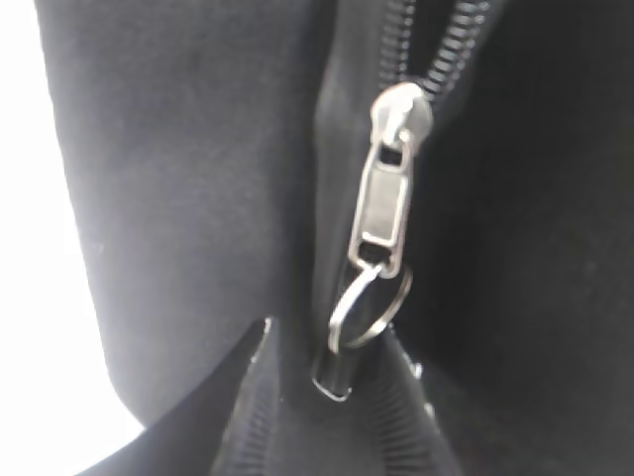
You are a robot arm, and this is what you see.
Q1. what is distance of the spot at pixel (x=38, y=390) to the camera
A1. around 18.6 centimeters

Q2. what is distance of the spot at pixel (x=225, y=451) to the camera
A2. around 6.6 centimeters

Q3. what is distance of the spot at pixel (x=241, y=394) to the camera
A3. around 8.2 centimeters

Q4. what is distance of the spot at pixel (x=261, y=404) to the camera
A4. around 9.2 centimeters

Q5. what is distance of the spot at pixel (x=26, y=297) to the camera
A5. around 21.3 centimeters

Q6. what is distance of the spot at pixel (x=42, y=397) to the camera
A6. around 18.4 centimeters

